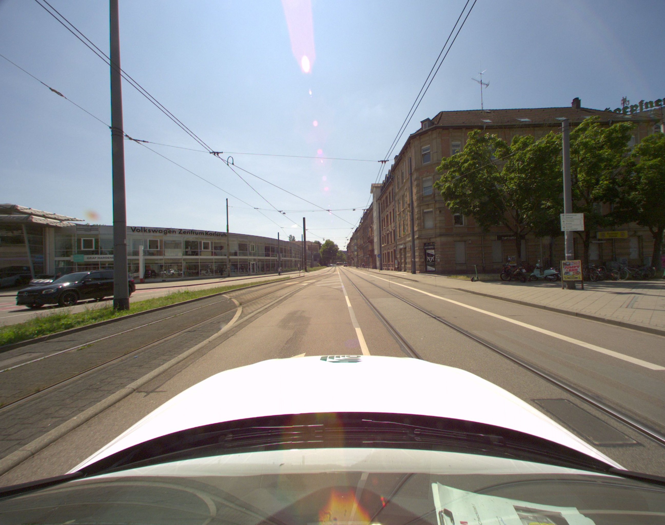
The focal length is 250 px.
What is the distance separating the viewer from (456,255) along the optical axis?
1040 inches

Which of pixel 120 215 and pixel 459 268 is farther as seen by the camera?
pixel 459 268

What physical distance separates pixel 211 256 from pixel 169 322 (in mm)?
34830

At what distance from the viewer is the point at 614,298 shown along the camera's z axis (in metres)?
8.19

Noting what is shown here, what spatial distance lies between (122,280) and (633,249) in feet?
140

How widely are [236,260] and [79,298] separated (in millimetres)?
31950

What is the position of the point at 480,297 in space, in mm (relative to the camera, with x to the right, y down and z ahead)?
(6029, 1522, 10498)

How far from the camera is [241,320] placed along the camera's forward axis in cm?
674

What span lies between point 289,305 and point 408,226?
25.4 metres

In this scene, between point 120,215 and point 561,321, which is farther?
point 120,215

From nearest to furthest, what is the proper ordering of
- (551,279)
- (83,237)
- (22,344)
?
(22,344) → (551,279) → (83,237)

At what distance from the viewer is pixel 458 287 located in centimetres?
1392

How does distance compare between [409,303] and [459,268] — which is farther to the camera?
[459,268]

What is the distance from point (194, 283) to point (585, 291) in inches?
1293

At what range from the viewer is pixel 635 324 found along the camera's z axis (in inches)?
213

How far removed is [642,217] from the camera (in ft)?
62.9

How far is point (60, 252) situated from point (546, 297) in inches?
1839

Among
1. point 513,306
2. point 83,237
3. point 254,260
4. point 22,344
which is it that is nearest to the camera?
point 22,344

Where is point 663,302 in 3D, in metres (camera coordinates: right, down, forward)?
(9.53, 1.21, 7.27)

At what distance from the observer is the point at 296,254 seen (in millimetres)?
66282

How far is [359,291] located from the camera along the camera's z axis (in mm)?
13367

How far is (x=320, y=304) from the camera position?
9.60 metres

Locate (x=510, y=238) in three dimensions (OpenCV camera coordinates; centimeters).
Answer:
(1821, -233, 2608)
